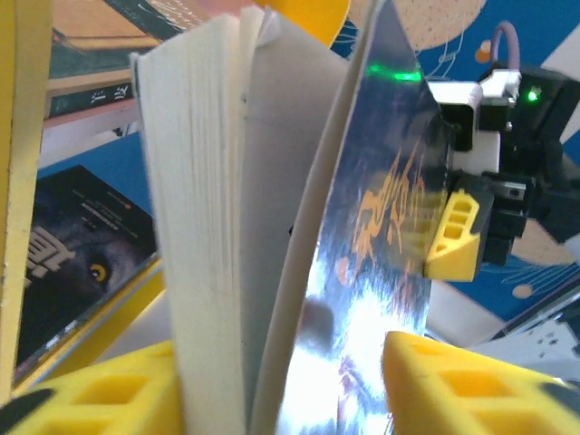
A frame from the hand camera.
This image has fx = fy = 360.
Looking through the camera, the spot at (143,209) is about 446 millimeters away.
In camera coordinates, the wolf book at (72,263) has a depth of 340 millimeters.
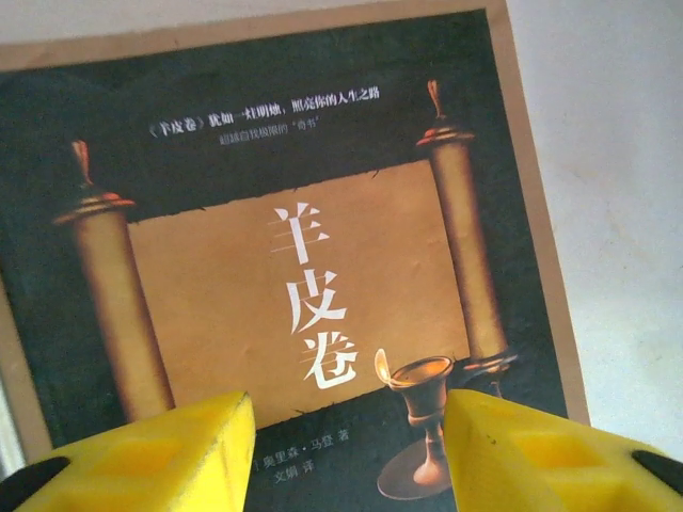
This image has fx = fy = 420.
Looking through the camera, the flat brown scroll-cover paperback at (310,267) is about 108 millimeters away.
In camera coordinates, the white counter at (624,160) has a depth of 158 millimeters.
